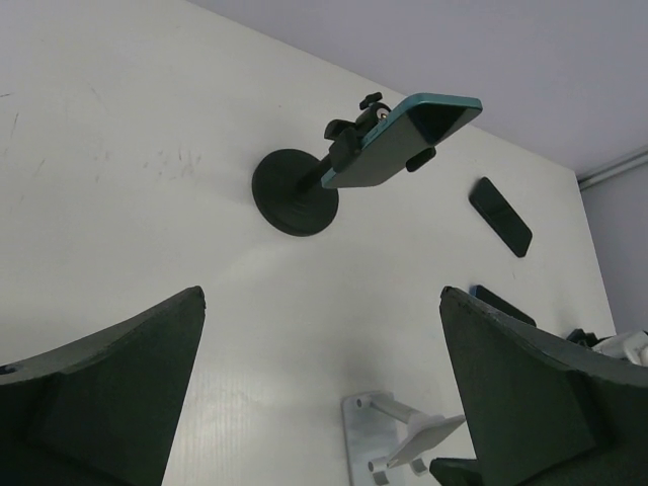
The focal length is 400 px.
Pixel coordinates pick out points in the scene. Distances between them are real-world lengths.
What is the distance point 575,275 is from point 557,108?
12.39 inches

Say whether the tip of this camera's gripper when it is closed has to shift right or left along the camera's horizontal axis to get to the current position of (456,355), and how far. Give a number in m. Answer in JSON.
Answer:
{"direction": "right", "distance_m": 0.044}

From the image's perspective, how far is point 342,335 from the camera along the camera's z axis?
1.518 ft

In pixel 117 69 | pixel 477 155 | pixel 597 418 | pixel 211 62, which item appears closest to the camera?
pixel 597 418

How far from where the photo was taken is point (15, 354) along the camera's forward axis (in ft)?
1.02

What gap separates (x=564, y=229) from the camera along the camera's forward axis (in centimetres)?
79.1

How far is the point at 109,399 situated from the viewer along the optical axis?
8.5cm

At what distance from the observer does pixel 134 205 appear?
1.281 feet

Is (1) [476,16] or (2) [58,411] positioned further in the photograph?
(1) [476,16]

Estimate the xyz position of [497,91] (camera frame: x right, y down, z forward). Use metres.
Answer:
(0.286, -0.263, 0.659)

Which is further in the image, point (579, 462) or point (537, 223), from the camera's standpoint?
point (537, 223)

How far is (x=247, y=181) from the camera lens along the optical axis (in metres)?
0.46

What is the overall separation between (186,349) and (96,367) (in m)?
0.05

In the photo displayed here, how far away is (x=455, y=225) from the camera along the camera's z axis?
0.62 metres

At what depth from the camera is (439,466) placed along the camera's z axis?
0.31 m

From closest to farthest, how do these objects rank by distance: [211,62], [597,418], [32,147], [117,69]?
[597,418] < [32,147] < [117,69] < [211,62]

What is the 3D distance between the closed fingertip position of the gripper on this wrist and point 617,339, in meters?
0.22

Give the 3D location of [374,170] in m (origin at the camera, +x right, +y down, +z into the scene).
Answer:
(0.042, -0.070, 0.355)

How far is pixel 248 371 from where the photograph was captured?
0.40 metres

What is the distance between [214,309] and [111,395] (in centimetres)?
32.2

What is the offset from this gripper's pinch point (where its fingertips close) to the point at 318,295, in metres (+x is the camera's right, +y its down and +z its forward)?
(-0.008, 0.036, 0.314)

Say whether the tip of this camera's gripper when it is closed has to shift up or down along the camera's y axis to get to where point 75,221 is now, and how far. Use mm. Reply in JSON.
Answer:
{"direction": "up", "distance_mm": 43}

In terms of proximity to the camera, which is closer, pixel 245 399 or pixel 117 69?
pixel 245 399

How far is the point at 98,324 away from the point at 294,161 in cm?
27.4

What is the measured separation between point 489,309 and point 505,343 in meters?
0.02

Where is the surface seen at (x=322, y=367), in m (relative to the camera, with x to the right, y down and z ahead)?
(-0.005, 0.130, 0.438)
